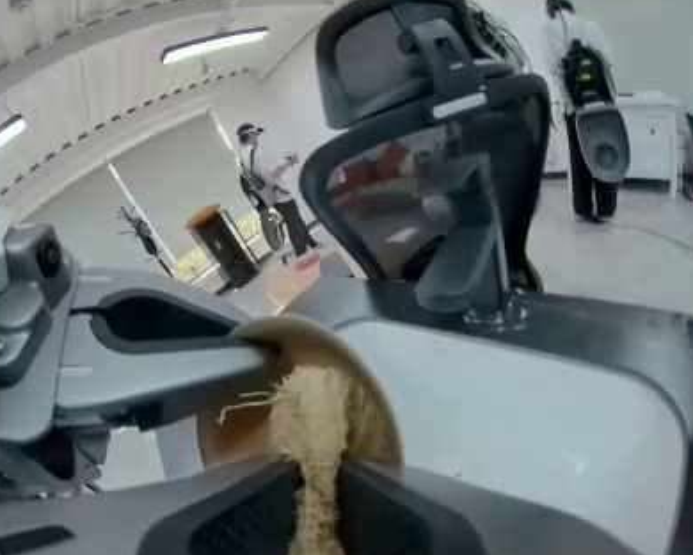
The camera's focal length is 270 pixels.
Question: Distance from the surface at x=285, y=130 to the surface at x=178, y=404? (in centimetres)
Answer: 473.6 cm.

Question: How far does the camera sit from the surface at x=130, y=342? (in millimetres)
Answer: 89 mm.

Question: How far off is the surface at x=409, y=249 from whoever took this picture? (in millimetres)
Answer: 553 mm.

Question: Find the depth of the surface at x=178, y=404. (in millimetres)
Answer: 92 mm.

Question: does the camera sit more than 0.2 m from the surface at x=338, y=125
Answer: Yes.

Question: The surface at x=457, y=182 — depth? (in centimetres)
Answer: 20.2 cm.

